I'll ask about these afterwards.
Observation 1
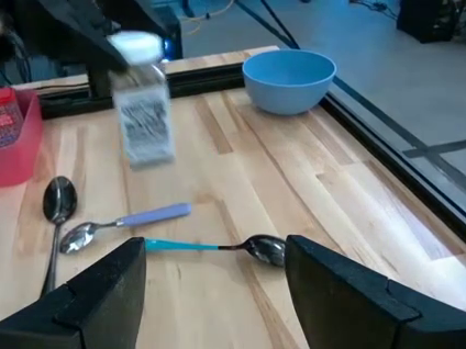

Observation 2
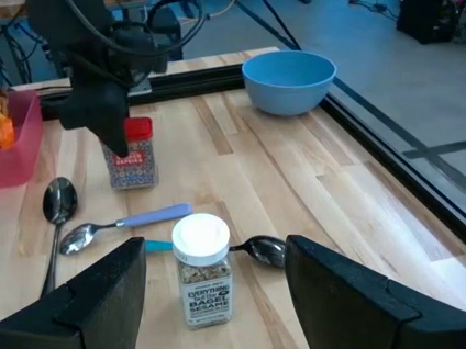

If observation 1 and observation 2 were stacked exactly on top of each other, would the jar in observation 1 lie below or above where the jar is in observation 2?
above
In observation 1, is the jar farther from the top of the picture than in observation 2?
no
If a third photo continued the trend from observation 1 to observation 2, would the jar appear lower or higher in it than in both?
lower
